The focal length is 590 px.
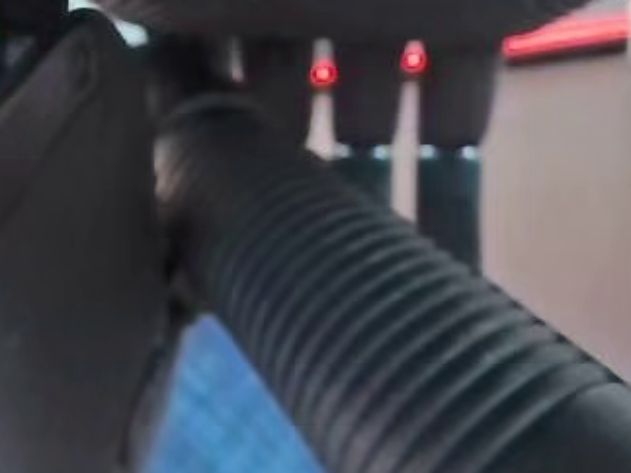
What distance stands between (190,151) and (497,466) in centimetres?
5.9

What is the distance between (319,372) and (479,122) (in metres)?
0.078

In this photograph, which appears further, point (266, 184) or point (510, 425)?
point (266, 184)

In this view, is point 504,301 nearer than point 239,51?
Yes

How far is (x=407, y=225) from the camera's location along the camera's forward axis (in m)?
0.074

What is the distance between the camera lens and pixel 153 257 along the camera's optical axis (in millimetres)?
80

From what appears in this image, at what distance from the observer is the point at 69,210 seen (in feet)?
0.214

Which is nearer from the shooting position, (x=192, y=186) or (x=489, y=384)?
(x=489, y=384)

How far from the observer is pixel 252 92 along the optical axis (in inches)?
3.95

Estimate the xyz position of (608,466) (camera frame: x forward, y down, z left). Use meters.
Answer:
(0.052, 0.020, -0.025)

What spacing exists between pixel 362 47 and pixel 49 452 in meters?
0.082

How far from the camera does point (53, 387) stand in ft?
0.236

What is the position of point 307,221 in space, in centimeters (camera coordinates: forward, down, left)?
(7.3, -0.2, 0.1)

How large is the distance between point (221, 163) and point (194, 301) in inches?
0.80

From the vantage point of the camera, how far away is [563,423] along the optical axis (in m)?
0.055

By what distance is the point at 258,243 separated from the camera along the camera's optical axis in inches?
2.89

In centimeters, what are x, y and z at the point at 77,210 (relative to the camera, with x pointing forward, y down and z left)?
(6.6, -0.3, 2.7)

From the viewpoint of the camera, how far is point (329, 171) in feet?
0.273

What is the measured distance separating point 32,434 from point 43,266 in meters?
0.024

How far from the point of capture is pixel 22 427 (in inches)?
2.83

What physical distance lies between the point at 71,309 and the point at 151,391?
2.4 cm
